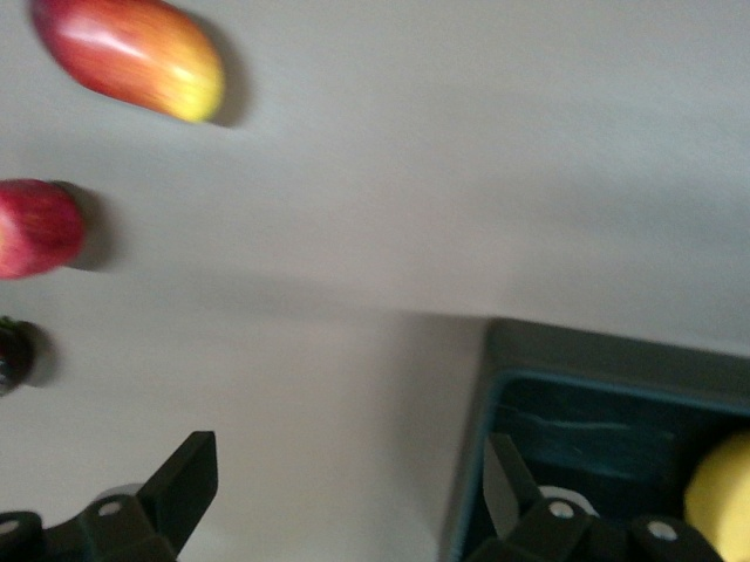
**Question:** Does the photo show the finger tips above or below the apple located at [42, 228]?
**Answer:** below

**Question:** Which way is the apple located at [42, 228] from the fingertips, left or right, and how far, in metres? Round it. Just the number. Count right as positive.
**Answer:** -0.21

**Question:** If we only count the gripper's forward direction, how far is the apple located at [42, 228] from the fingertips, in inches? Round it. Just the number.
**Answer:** 6

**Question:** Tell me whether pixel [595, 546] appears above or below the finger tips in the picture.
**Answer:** below

